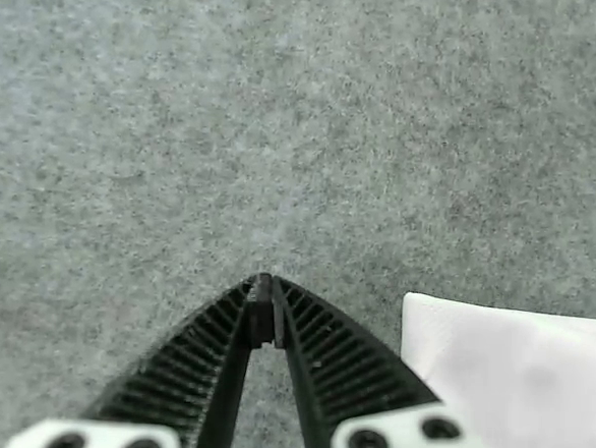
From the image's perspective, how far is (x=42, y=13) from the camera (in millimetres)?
157

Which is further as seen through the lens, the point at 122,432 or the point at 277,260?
the point at 277,260

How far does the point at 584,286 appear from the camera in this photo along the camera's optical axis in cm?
16.8

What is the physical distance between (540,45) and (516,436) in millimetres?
139

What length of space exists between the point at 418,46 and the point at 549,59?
5.1cm

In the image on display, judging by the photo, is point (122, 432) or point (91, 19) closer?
point (122, 432)

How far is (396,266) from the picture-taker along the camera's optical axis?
0.529 feet

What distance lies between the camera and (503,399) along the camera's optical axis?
15.0 centimetres

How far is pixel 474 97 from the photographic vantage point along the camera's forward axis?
17.0 centimetres

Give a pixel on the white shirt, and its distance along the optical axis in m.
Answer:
(528,380), 0.151 m

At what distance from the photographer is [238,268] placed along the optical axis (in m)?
0.16

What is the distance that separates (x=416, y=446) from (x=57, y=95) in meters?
0.15

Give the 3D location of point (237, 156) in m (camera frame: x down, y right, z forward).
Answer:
(-0.023, -0.021, 0.159)

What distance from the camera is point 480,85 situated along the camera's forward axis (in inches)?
6.73

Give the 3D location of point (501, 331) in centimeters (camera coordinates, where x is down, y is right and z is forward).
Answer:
(3.5, 6.6, 15.2)

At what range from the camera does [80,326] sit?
149mm

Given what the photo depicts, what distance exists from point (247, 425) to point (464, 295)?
3.35 inches
